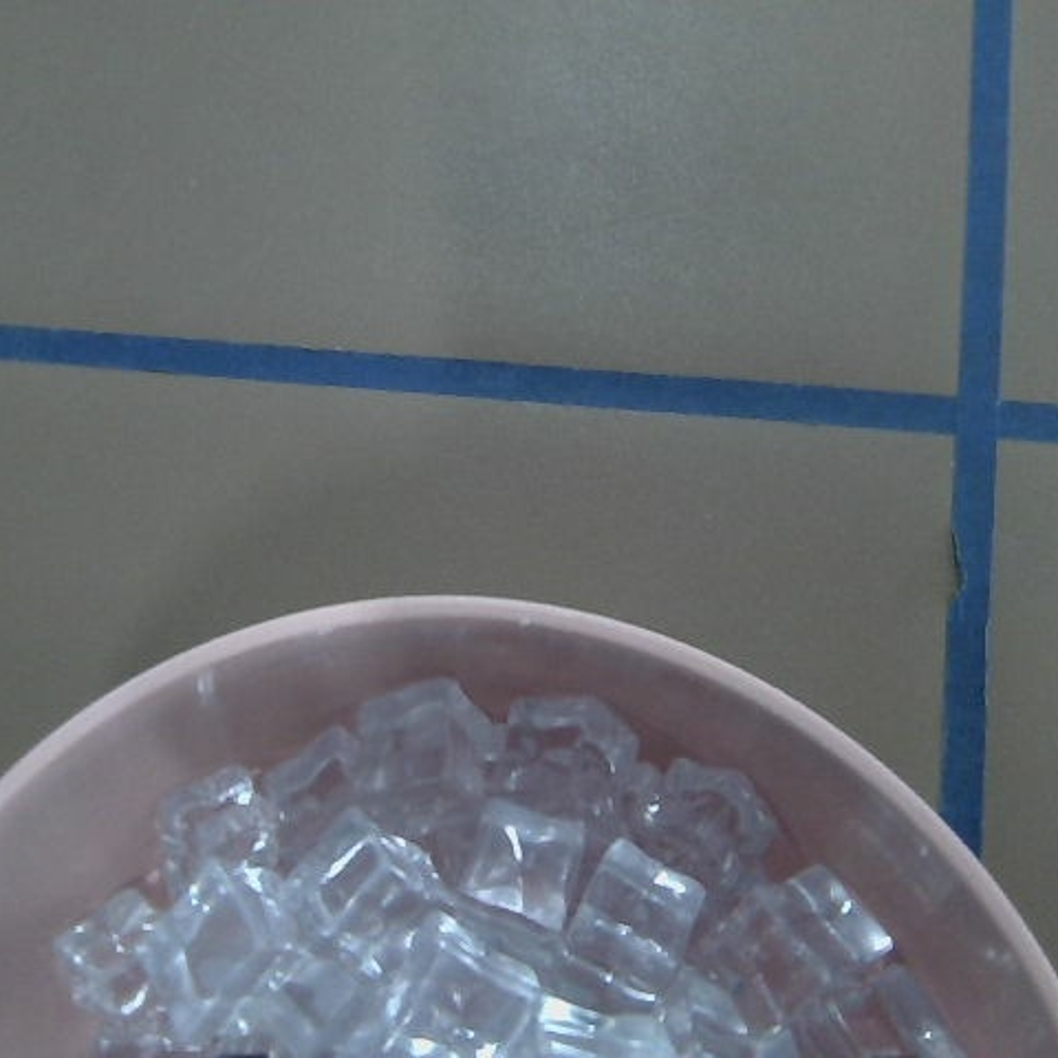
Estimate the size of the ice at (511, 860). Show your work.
Real size ≈ 1.9 cm
Edges: (475, 849), (570, 878)
Size in the image = √((570 - 475)² + (878 - 849)²) = 99 px
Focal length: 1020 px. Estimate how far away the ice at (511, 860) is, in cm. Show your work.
Depth = focal length × real size / size in the image = 1020 × 1.9 / 99 = 19.6 cm
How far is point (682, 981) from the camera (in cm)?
19.4
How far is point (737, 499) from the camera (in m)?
0.259
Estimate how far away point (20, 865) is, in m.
0.180
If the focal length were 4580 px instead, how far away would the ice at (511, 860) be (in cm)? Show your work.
Depth = focal length × real size / size in the image = 4580 × 1.9 / 99 = 87.9 cm
